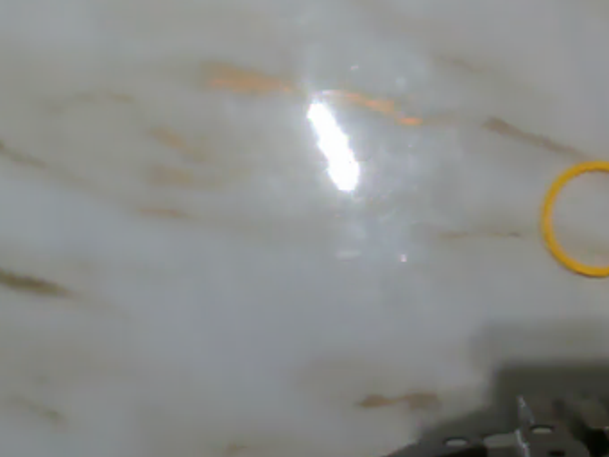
Say the depth of pixel (543,301).
[A] 221 millimeters
[B] 409 millimeters

[B] 409 millimeters

is pixel (291,396) further away than 200 millimeters from cam
[A] No
[B] Yes

[B] Yes

Find the distance between pixel (513,34) and the camera.
[A] 105 millimeters
[B] 415 millimeters
[C] 209 millimeters

[B] 415 millimeters

how far pixel (430,373) from pixel (513,34)
[A] 182 millimeters
[B] 103 millimeters
[C] 569 millimeters
[D] 322 millimeters

[A] 182 millimeters

What's the depth of pixel (296,362) in this frame?
[A] 423 millimeters
[B] 596 millimeters

[A] 423 millimeters

How far is pixel (120,176) from where the picture was taken?
[A] 50 millimeters
[B] 102 millimeters
[C] 212 millimeters
[D] 437 millimeters

[D] 437 millimeters

